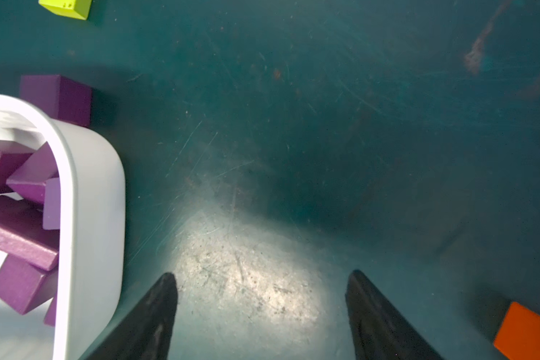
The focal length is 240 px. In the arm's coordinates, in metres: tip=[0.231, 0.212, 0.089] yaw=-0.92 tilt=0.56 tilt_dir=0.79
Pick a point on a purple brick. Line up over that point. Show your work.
Purple brick: at (1, 222)
Where the gripper would land: (266, 240)
Gap right in the image ≈ -0.166 m
Gap up in the image ≈ 0.013 m
Image right, in the arm's axes = (cos(yaw), sin(yaw)) = (cos(-0.92), sin(-0.92)) = (0.606, -0.796)
Image up, in the arm's axes = (-sin(yaw), cos(yaw)) = (0.796, 0.606)
Move = gap right × image right + gap up × image up = -0.166 × (0.606, -0.796) + 0.013 × (0.796, 0.606) = (-0.090, 0.140) m
Goal = tip + move = (0.231, 0.212) + (-0.090, 0.140) = (0.141, 0.352) m
Length of the move = √((-0.090)² + 0.140²) = 0.166 m
Lined up before the move (within 0.02 m)? 0.166 ≥ 0.02, so no
